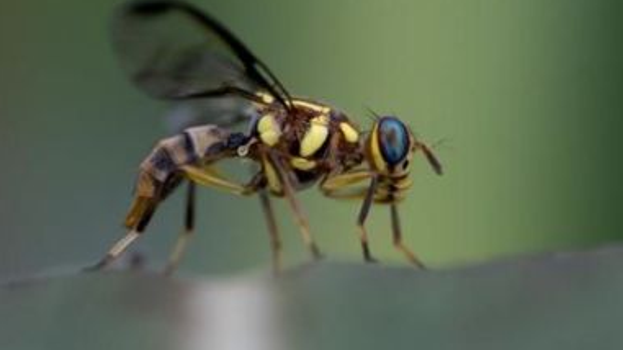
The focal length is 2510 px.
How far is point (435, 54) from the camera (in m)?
0.071
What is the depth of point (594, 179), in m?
0.071
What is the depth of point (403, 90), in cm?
7.1
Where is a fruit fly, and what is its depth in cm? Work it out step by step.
Pixel: (267, 141)
Endpoints: (113, 46), (421, 265)
Size in the image = √((421 - 113)² + (265 - 46)²) = 378 px
True size ≈ 1.0 cm
Distance = focal length × true size / size in the image = 2510 × 1.0 / 378 = 6.6 cm
